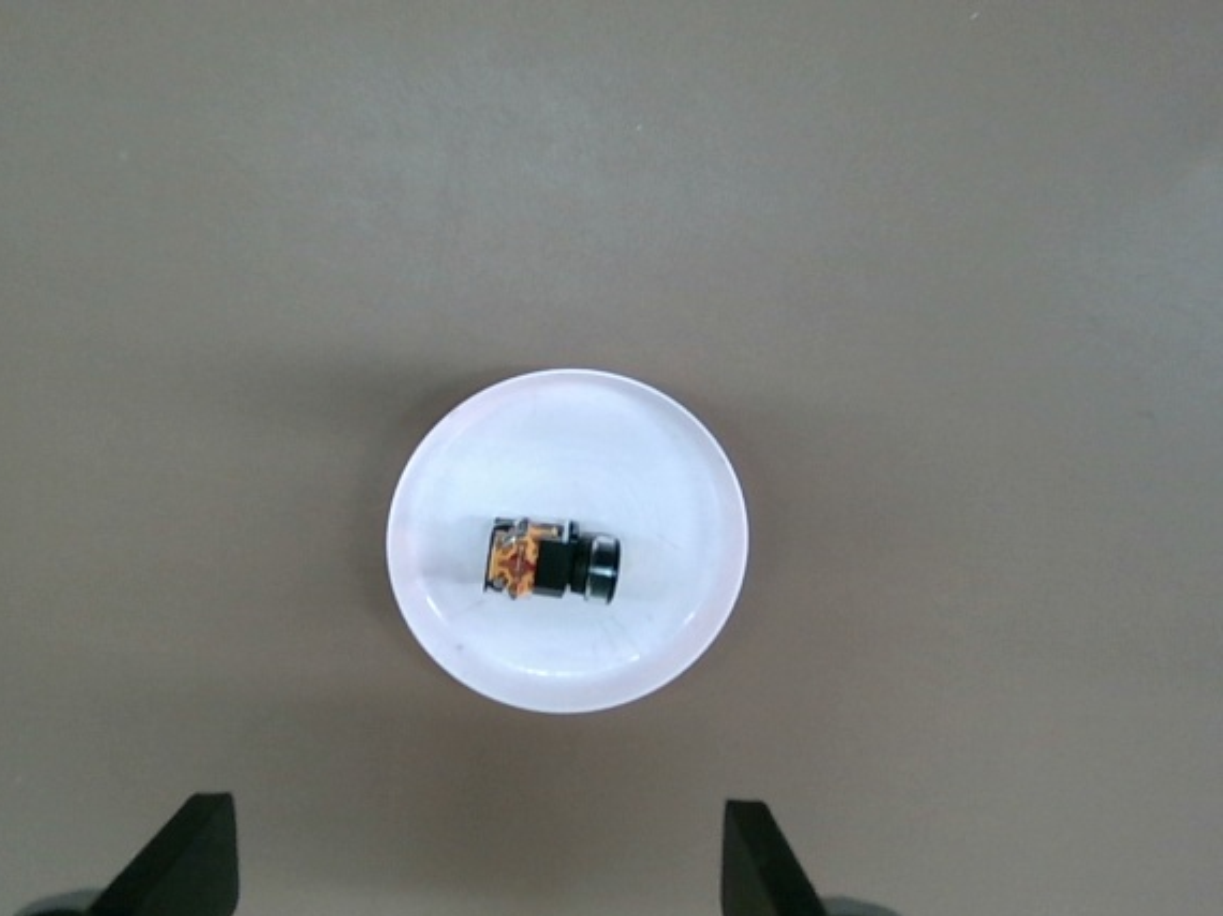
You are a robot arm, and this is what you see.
How wide does the white plate measure? -> 0.18 metres or so.
